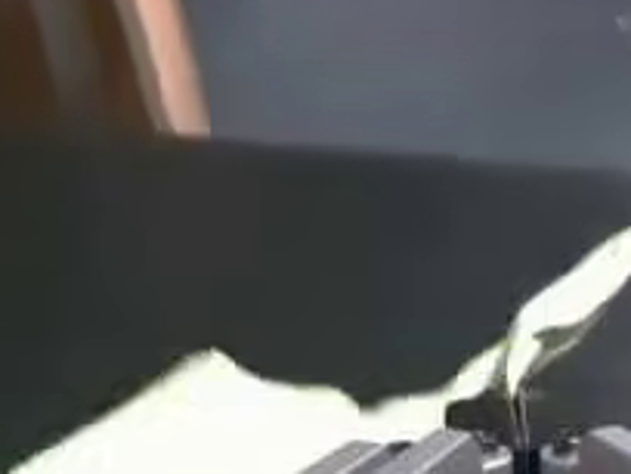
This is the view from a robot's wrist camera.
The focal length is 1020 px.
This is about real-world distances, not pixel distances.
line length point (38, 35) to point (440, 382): 0.970 m
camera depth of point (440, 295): 0.354 m
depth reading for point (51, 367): 0.356 m
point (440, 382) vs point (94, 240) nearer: point (440, 382)
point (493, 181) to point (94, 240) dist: 0.159 m
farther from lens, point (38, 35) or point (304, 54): point (304, 54)
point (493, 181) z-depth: 0.409 m
